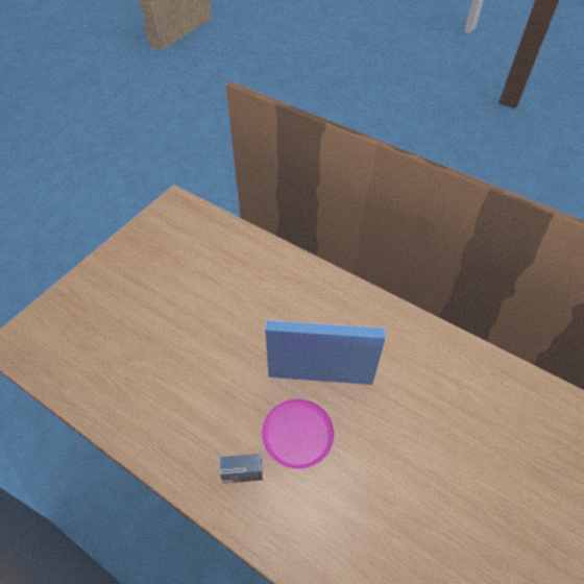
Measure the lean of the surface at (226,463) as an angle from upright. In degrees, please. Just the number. 90
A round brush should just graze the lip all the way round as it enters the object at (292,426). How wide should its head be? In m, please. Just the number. 0.129
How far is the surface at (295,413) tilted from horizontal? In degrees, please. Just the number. 0
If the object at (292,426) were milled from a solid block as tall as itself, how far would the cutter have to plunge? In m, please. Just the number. 0.010
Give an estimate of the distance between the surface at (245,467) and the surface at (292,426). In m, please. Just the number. 0.128
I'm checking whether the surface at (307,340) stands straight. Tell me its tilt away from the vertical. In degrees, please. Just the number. 0
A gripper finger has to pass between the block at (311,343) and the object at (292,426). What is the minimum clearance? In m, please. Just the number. 0.045
